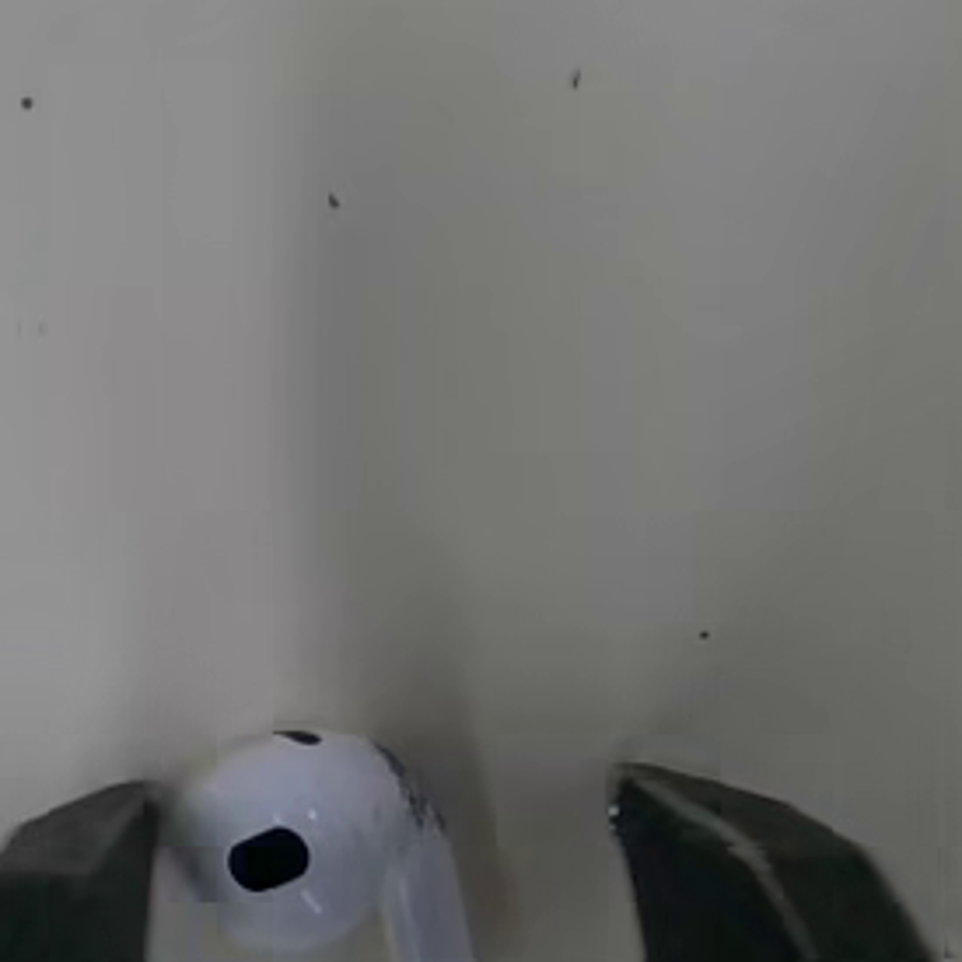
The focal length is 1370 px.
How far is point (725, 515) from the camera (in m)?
0.10
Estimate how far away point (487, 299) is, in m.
0.09
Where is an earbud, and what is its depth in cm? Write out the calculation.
Position in the image: (299, 834)
Edges: (280, 951), (445, 833)
Size in the image = sqrt((445 - 280)^2 + (951 - 833)^2) = 203 px
Physical size: about 1.5 cm
Depth = focal length * physical size / size in the image = 1370 * 1.5 / 203 = 10.1 cm
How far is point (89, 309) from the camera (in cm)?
9.1
